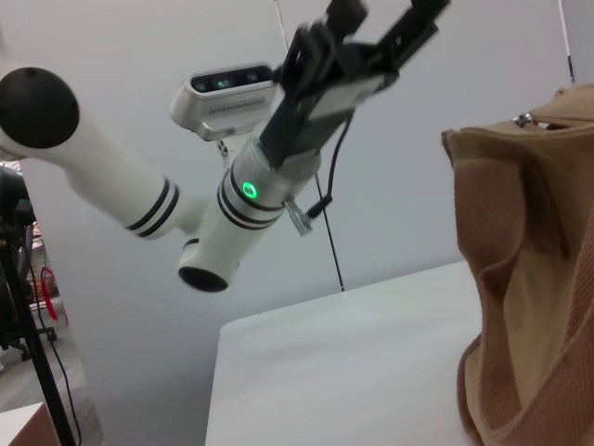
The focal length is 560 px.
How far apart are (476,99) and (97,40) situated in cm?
53.6

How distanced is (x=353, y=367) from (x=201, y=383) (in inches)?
14.19

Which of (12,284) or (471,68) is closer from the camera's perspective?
(471,68)

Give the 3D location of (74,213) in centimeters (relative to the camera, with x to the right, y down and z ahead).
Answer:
(-32.1, -1.6, 79.5)

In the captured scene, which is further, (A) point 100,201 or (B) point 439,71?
(B) point 439,71

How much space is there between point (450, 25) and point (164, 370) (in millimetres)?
645

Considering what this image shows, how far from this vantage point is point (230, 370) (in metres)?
0.622

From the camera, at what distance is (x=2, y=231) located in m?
1.677

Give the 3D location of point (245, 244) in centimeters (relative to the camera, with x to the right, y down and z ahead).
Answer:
(-5.7, 2.0, 55.6)

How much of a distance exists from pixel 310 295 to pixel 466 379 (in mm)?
427

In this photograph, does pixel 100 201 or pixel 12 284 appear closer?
pixel 100 201

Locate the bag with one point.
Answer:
[529, 261]

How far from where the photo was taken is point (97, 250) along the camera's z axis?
2.635 feet

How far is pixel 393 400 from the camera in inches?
18.35

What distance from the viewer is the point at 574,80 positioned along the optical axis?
81.7cm

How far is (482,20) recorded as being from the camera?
804 mm

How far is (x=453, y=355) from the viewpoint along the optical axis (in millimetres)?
527

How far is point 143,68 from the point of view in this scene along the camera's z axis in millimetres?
781
